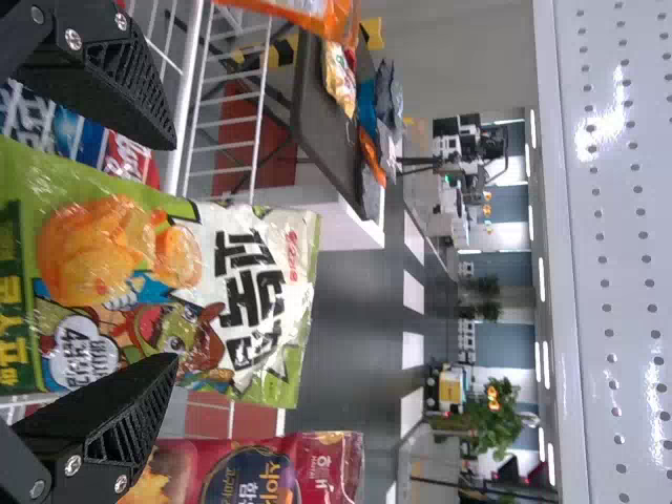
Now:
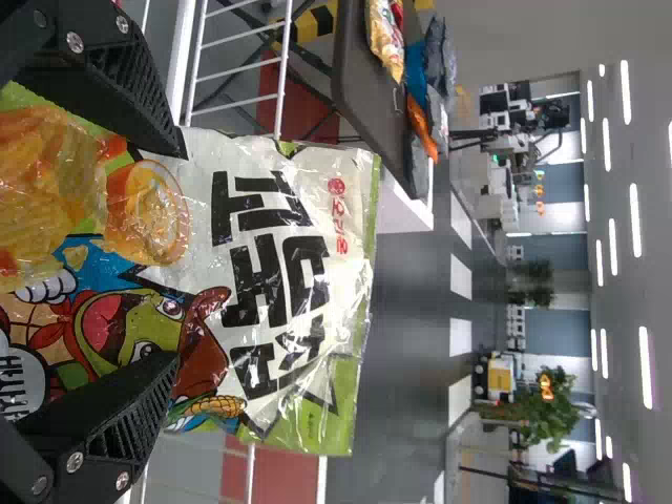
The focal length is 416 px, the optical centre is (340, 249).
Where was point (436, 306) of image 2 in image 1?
[389, 320]
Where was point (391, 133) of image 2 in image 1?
[343, 162]
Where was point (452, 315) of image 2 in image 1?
[404, 329]
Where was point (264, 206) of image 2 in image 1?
[245, 252]
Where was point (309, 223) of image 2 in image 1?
[273, 262]
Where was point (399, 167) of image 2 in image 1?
[351, 192]
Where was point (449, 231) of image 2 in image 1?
[403, 248]
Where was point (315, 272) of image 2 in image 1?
[276, 292]
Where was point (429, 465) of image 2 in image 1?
[382, 476]
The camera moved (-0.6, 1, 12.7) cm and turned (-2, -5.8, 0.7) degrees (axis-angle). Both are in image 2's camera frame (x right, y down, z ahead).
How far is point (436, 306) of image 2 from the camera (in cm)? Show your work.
Match in image 1: (389, 320)
Lens distortion: small
Without the rotation = (389, 320) rotated by (2, 5.8, -0.7) degrees = (433, 305)
Shift in x = 433 - 436 = -3 px, too small to triangulate
Depth ≈ 465.4 cm
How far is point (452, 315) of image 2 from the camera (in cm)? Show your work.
Match in image 1: (404, 329)
Lens distortion: small
Without the rotation = (404, 329) rotated by (2, 5.8, -0.7) degrees = (448, 314)
Shift in x = 448 - 452 = -4 px, too small to triangulate
Depth ≈ 526.1 cm
